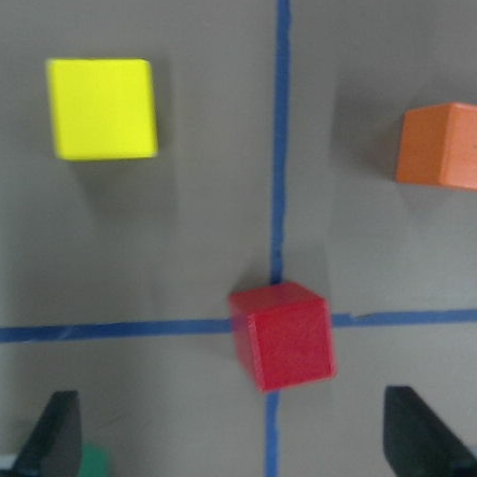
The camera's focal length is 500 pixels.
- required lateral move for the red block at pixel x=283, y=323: right
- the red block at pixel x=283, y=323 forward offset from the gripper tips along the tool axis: 0.12 m
